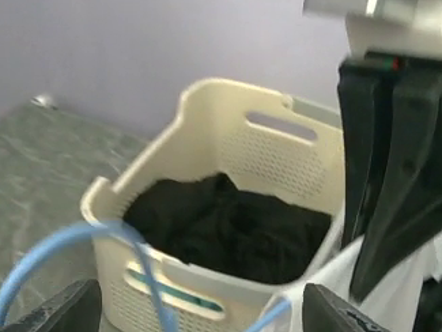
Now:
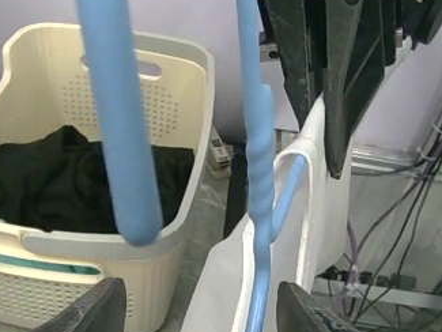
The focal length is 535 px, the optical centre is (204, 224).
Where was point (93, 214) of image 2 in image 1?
[227, 256]
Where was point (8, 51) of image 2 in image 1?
[185, 98]
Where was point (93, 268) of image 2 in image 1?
[217, 305]
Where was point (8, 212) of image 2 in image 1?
[156, 239]
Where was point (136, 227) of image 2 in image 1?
moved
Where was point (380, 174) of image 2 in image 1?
out of view
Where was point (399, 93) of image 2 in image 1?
out of view
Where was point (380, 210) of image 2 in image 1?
out of view
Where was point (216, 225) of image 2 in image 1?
hidden
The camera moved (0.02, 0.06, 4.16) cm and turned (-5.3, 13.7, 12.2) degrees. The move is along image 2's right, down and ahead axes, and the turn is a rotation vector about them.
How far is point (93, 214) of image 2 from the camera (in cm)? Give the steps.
In image 1: (227, 256)
Lens distortion: small
Corrected for the turn = (227, 256) rotated by (5.3, -13.7, -12.2) degrees = (100, 215)
Disparity in x = 100 - 93 = 7 px, too small to triangulate
Depth by eye: about 55.6 cm
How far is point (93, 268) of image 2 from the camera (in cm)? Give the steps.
In image 1: (217, 305)
Lens distortion: small
Corrected for the turn = (217, 305) rotated by (5.3, -13.7, -12.2) degrees = (101, 265)
Disparity in x = 101 - 93 = 8 px, too small to triangulate
Depth by eye: about 48.8 cm
